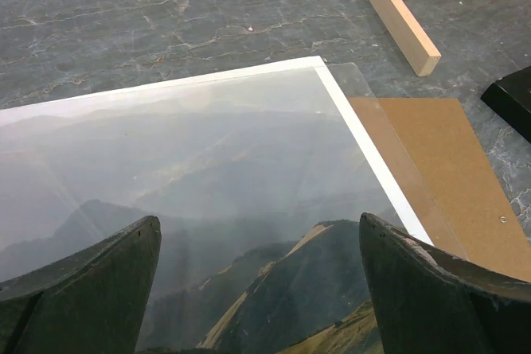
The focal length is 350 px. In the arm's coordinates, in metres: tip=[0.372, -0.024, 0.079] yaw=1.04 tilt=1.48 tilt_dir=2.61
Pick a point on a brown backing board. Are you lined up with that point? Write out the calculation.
Brown backing board: at (437, 161)
Where the gripper would land if lowered vertically: (253, 274)
Gap right in the picture ≈ 0.139 m
Gap up in the picture ≈ 0.090 m
Picture right, in the arm's axes = (cos(yaw), sin(yaw)) = (cos(1.04), sin(1.04)) = (0.506, 0.862)
Picture up, in the arm's axes = (-sin(yaw), cos(yaw)) = (-0.862, 0.506)
Move = gap right × picture right + gap up × picture up = 0.139 × (0.506, 0.862) + 0.090 × (-0.862, 0.506) = (-0.007, 0.165) m
Target = tip + move = (0.372, -0.024) + (-0.007, 0.165) = (0.365, 0.141) m
Distance to move = √((-0.007)² + 0.165²) = 0.165 m
Lined up (within 0.02 m)? 0.165 ≥ 0.02, so no
